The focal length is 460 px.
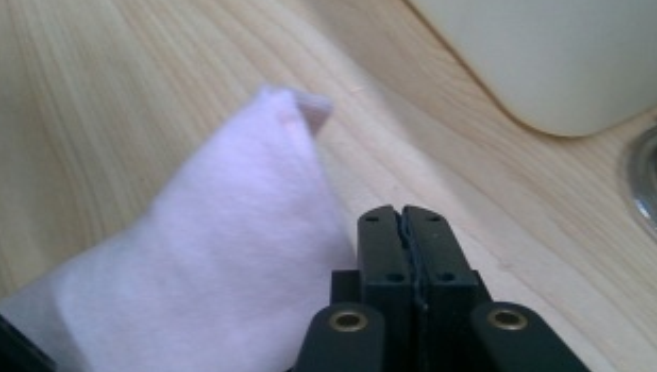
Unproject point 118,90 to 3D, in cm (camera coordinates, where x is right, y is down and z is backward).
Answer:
(-7.0, -3.2, -16.2)

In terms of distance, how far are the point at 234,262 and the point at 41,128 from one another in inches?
3.58

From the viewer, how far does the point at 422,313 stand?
0.206 ft

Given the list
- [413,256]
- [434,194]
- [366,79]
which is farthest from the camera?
[366,79]

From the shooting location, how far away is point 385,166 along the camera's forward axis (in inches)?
5.98

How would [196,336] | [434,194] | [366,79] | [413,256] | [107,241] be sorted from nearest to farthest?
[413,256], [196,336], [107,241], [434,194], [366,79]

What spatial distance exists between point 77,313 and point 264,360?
0.160 ft

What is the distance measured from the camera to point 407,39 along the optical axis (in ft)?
0.62

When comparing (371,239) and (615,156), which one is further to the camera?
(615,156)

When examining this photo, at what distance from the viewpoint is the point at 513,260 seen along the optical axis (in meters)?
0.14

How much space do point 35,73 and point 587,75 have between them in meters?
0.18

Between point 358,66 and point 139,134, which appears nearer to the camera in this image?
point 139,134

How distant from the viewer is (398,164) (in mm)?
153

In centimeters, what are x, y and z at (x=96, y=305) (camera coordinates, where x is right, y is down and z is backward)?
(-5.4, 2.8, -11.0)

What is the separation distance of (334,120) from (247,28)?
55 millimetres

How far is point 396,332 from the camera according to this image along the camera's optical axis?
64mm

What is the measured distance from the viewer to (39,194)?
0.14 meters

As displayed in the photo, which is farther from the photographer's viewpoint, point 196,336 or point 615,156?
point 615,156

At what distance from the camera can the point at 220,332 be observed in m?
0.10

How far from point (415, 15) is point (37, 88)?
5.64 inches

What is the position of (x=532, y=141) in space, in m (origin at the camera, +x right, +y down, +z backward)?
(0.074, -0.016, -0.163)

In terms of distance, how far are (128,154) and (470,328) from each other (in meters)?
0.12

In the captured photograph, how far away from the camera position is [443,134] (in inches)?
6.36
